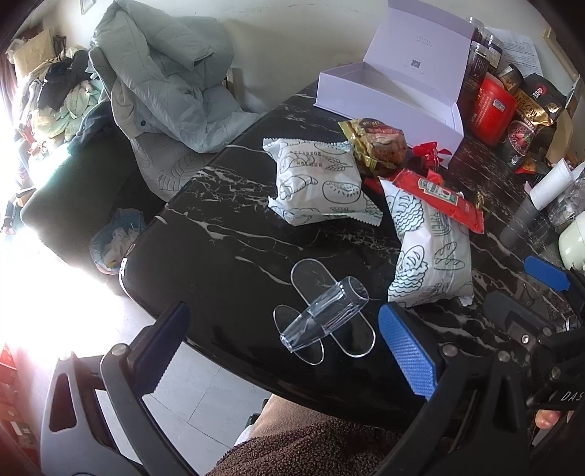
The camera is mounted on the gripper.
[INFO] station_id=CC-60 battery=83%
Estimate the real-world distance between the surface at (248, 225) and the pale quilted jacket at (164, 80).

~60.0 centimeters

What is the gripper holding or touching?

It doesn't appear to be holding or touching anything.

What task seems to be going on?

The gripper seems to be reaching to pick something up from a cluttered table.

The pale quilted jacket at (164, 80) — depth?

~45.9 centimeters

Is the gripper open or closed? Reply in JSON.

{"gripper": "open"}

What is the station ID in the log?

CC-60

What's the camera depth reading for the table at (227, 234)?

~17.7 centimeters

